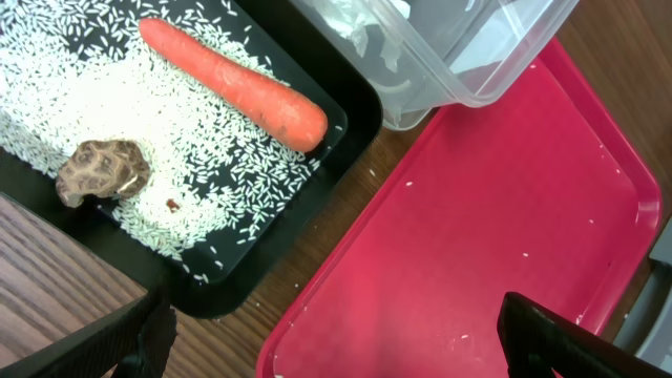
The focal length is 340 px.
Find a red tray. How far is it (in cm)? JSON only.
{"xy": [515, 206], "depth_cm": 33.0}
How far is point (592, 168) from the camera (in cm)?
36.5
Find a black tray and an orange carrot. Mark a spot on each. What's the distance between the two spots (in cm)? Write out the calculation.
Black tray: at (311, 64), depth ≈ 24.6 cm
Orange carrot: at (274, 105), depth ≈ 21.8 cm
Difference across the image ≈ 4.3 cm
Depth difference = 24.6 − 21.8 = 2.8 cm
Straight-line distance = √(difference across the image² + depth difference²) = √(4.3² + 2.8²) = 5.1 cm
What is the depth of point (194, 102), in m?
0.231
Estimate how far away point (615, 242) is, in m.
0.381
